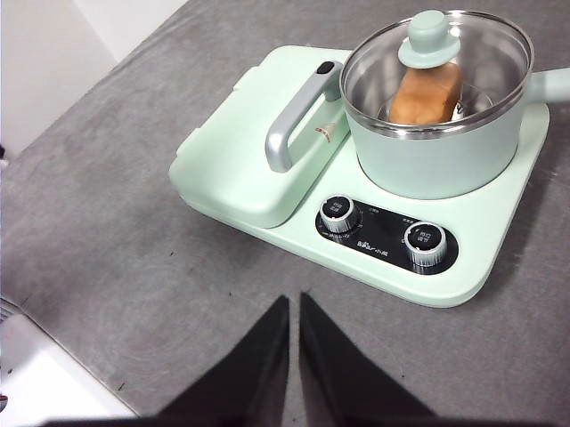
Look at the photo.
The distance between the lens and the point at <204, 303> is 45.4 centimetres.
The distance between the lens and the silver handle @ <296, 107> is 41.0 centimetres.
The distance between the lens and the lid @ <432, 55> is 32.9 centimetres.
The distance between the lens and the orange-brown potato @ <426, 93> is 34.7 centimetres.
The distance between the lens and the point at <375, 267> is 35.6 centimetres.
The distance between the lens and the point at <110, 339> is 46.6 centimetres.
